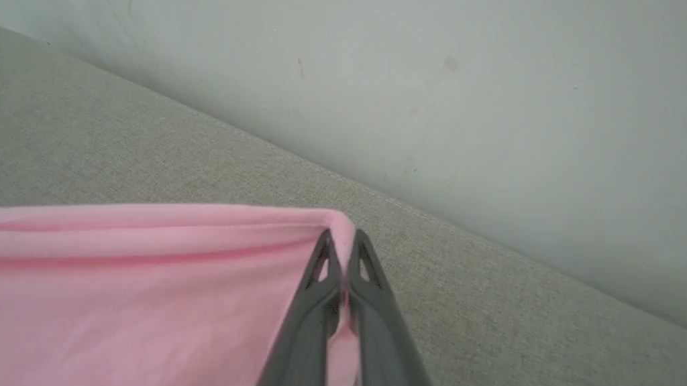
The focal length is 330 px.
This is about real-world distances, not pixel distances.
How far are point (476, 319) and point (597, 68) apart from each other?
14.7 cm

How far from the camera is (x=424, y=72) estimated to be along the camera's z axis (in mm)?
223

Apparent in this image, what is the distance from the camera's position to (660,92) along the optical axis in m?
0.164

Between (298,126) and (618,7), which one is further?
(298,126)

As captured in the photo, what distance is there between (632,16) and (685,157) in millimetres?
92

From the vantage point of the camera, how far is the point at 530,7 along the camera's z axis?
166mm

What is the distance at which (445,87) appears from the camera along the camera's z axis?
22.4 cm

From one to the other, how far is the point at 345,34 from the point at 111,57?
355 millimetres

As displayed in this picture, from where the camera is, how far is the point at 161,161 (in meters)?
0.224

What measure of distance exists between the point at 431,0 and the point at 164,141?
198 millimetres

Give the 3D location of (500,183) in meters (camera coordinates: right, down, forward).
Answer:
(0.124, -0.007, 0.261)

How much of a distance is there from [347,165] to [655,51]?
0.241 m

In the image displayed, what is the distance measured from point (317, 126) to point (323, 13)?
0.109 meters

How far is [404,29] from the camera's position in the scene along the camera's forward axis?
20.8 centimetres

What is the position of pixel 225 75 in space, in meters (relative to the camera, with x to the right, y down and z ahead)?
(-0.117, -0.116, 0.328)

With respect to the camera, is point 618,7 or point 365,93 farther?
point 365,93

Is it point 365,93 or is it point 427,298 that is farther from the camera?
point 365,93

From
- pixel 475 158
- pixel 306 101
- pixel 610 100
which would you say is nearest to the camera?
pixel 610 100

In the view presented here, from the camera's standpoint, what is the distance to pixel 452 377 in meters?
0.149

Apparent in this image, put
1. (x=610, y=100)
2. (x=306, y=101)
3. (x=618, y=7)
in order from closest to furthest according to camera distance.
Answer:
(x=618, y=7)
(x=610, y=100)
(x=306, y=101)

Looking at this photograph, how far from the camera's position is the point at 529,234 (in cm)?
28.6

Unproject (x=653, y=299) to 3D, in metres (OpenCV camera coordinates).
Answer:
(0.264, 0.091, 0.269)

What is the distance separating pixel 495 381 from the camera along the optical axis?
15.1 centimetres
